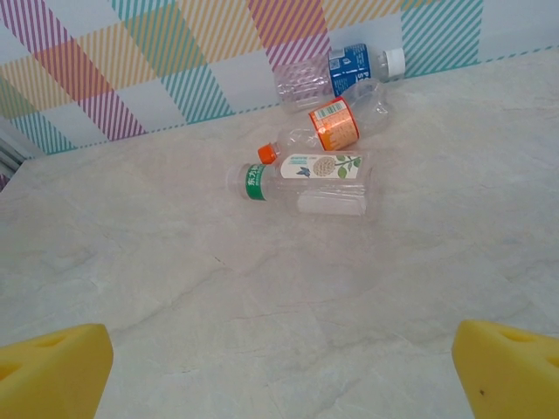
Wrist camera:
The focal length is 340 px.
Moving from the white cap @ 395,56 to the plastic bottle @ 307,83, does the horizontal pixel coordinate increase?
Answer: no
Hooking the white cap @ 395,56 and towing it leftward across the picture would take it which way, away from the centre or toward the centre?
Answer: toward the centre
